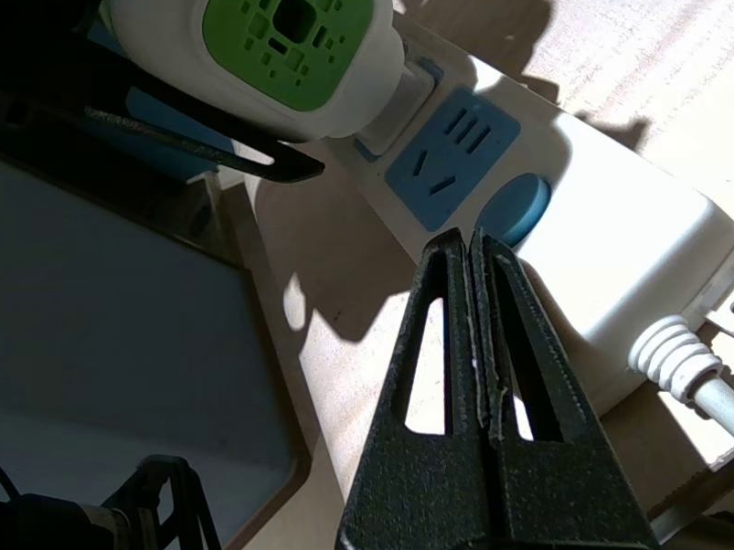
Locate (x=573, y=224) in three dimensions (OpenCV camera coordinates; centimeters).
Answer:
(4.5, -1.1, 12.3)

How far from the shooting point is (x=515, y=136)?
0.146m

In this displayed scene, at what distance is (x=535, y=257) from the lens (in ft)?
0.418

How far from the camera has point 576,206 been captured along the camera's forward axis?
0.125 meters

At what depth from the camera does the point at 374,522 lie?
0.070m

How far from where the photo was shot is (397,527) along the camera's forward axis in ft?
0.229

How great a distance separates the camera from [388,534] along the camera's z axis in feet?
0.227

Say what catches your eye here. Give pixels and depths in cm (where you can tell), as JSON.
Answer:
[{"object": "blue round button", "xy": [514, 206], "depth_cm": 13.4}, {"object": "strip", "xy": [623, 248]}]

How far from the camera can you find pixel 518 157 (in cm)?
14.3

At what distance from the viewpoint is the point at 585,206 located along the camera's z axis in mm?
123
